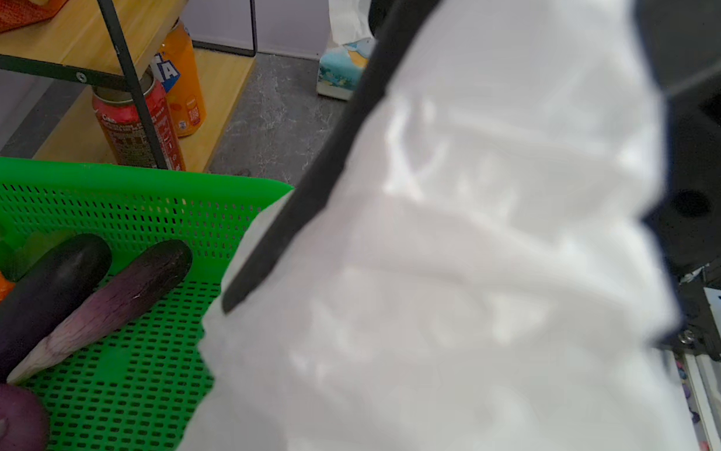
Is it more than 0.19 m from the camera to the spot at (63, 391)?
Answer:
Yes
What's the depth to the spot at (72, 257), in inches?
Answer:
~12.1 in
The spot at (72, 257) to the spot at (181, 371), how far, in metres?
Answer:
~0.136 m
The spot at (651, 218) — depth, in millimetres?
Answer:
~96 mm
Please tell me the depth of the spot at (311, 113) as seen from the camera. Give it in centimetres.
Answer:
~52.7 cm
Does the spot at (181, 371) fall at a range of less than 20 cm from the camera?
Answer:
No
